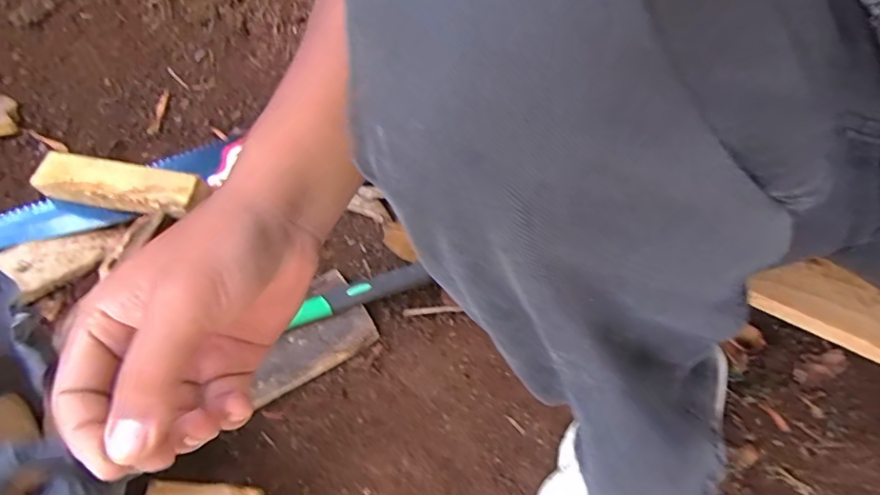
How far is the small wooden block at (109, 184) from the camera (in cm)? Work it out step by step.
Opposite edges: (35, 170), (204, 198)
Real size ≈ 18.9 cm
Size in the image = √((204 − 35)² + (198 − 170)²) = 171 px
Focal length ≈ 530 px
Depth = focal length × real size / size in the image = 530 × 18.9 / 171 = 58.6 cm
